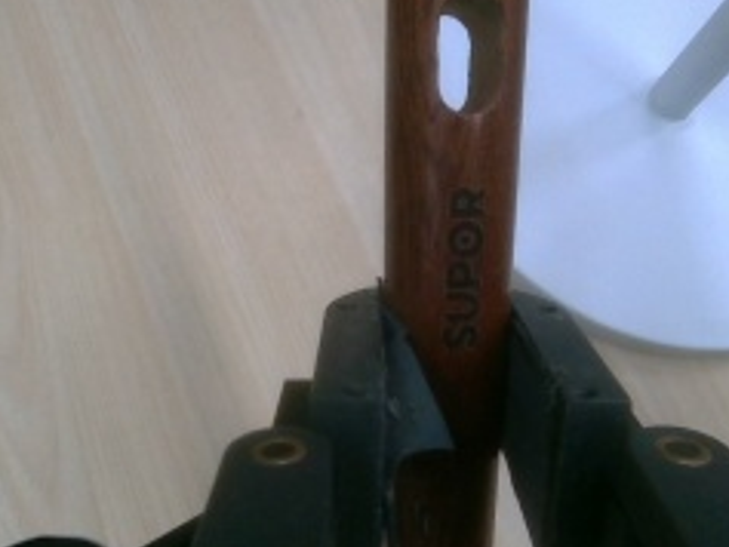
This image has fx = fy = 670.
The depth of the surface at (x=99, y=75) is two hundred sixty-two millimetres.
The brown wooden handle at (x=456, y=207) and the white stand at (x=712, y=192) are two hundred twenty-one millimetres apart.
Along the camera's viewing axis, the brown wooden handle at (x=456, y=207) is eighty-six millimetres out.
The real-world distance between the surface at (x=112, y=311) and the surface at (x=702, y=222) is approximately two hundred twenty-five millimetres.
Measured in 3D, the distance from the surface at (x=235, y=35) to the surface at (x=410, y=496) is two hundred twenty-eight millimetres.
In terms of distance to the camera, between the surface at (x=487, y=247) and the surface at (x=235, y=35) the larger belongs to the surface at (x=235, y=35).
